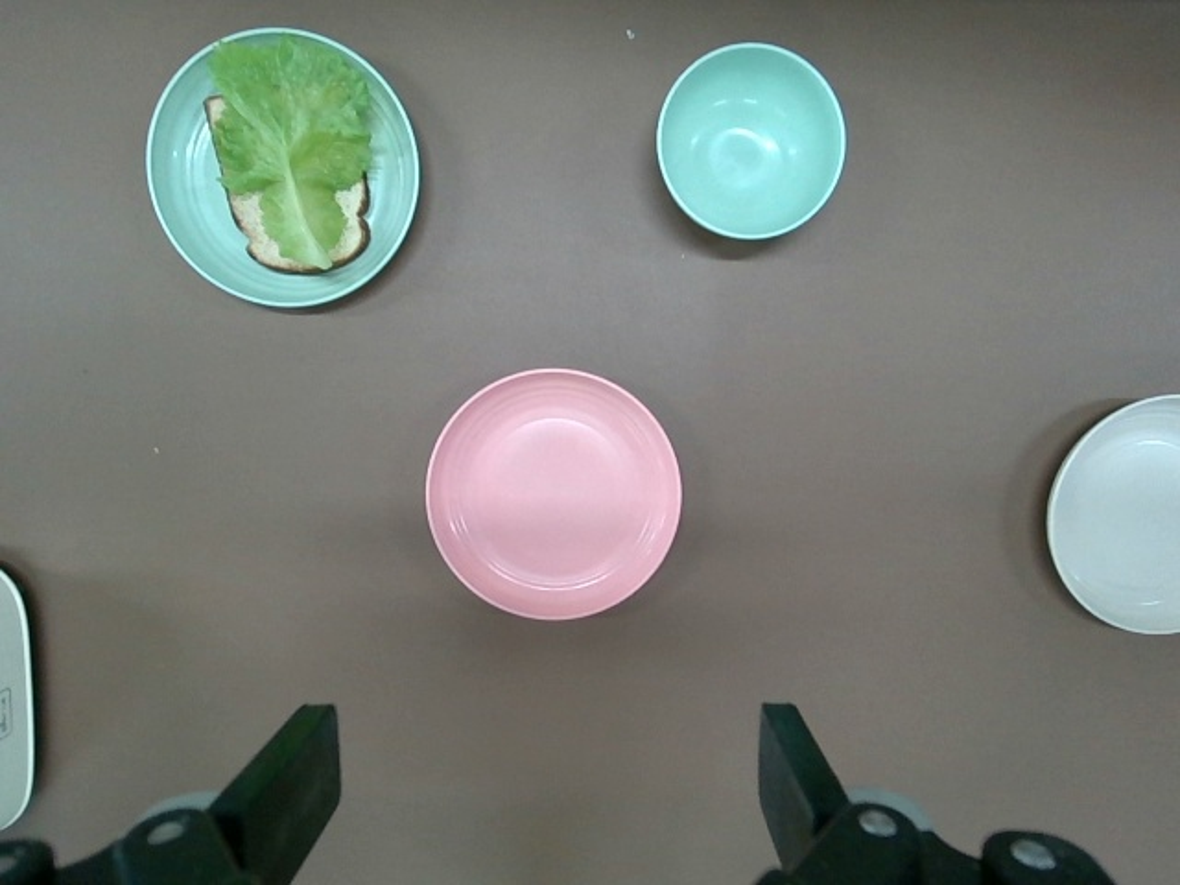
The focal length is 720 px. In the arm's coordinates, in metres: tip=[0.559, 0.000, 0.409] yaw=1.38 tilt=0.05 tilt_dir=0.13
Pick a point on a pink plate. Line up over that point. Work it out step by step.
Pink plate: pixel (555, 474)
Going straight down, the gripper lands at: (574, 457)
Gap right in the picture ≈ -0.016 m
Gap up in the picture ≈ -0.013 m
Picture right, in the arm's axes = (cos(yaw), sin(yaw)) = (cos(1.38), sin(1.38)) = (0.190, 0.982)
Picture up, in the arm's axes = (-sin(yaw), cos(yaw)) = (-0.982, 0.190)
Move = gap right × picture right + gap up × picture up = -0.016 × (0.190, 0.982) + (-0.013) × (-0.982, 0.190) = (0.010, -0.018) m
New position = tip + move = (0.559, 0.000) + (0.010, -0.018) = (0.569, -0.018) m
Distance to move = √(0.010² + (-0.018)²) = 0.021 m
Lined up before moving (within 0.02 m)? 0.021 ≥ 0.02, so no
